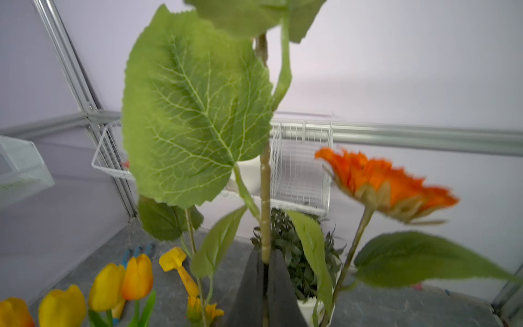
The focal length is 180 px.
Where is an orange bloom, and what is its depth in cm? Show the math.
Location: (390, 187)
Edge pixels: (372, 209), (392, 165)
Span in pixels = √((392 − 372)² + (209 − 165)²) = 48 px
Physical span ≈ 3.2 cm
Distance = focal length × physical span / span in pixels = 180 × 3.2 / 48 = 12.0 cm
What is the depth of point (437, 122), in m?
0.332
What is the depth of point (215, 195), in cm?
7.7
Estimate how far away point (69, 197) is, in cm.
58.2
